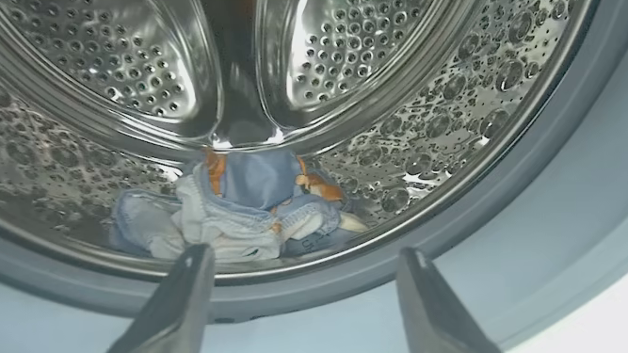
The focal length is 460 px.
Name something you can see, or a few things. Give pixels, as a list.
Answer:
- drum (47, 70)

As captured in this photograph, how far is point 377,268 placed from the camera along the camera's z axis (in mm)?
265

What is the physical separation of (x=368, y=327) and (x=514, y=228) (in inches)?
3.45

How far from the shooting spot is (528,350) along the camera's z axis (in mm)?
206

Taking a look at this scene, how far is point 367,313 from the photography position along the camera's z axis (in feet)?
0.804

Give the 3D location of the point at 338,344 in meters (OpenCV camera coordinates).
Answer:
(0.012, 0.086, 0.234)

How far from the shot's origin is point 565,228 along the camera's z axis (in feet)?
0.608

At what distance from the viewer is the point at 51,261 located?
248 millimetres

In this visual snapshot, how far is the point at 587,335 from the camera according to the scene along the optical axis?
0.205m

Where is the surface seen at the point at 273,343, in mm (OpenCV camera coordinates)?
(-22, 90, 245)

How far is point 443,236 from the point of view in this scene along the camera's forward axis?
9.65 inches

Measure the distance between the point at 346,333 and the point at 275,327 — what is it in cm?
4.0

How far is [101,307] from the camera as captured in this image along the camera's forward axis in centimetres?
24.7
